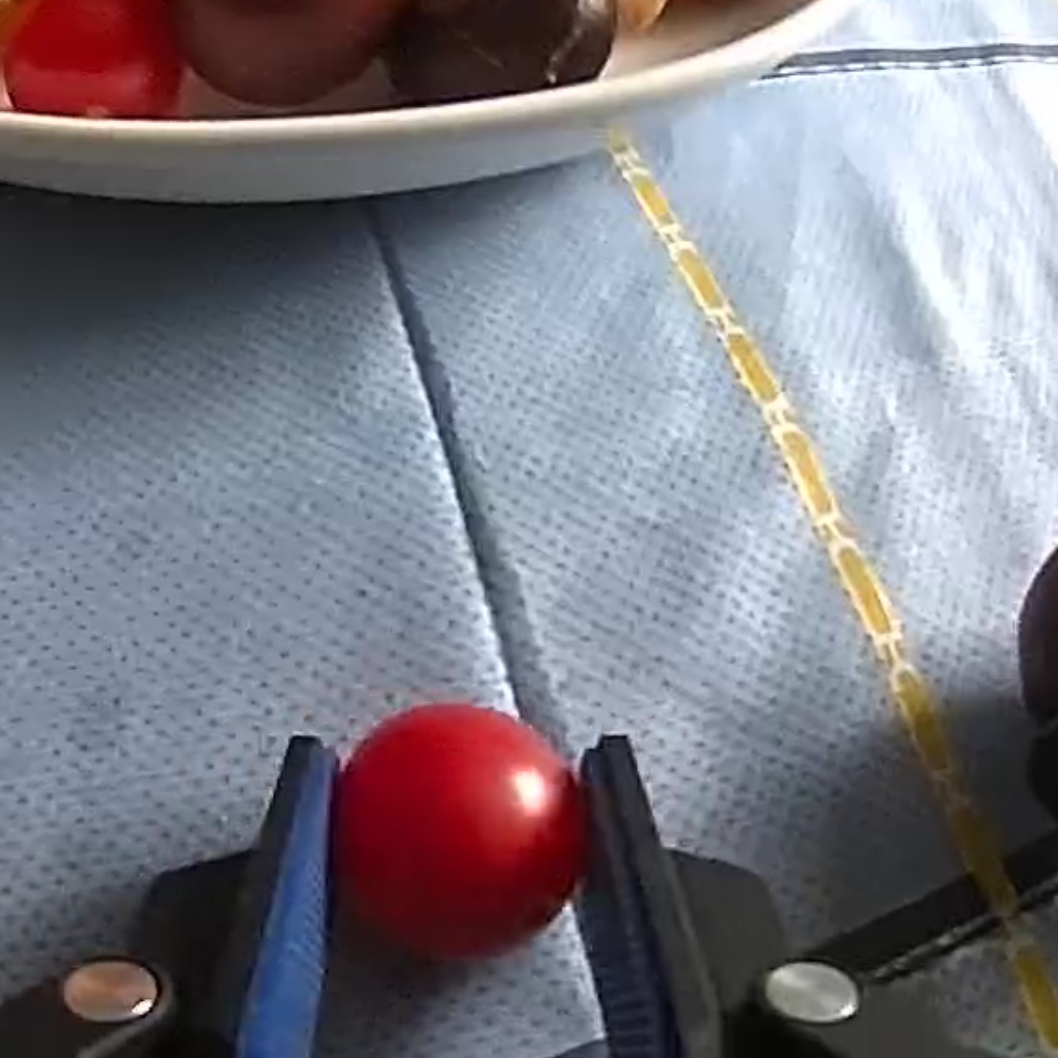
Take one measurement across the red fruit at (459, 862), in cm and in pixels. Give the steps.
Actual span ~ 2.6 cm
Opposite edges: (459, 704), (459, 957)
Span in pixels = 957 - 704 = 253 px
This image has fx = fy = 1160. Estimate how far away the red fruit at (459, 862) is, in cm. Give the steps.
Depth = focal length * actual span / span in pixels = 1160 * 2.6 / 253 = 11.9 cm
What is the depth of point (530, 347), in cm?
17.8
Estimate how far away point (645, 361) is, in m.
0.178
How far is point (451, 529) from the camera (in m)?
0.158
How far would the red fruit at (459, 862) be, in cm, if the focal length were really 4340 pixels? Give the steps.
Depth = focal length * actual span / span in pixels = 4340 * 2.6 / 253 = 44.6 cm
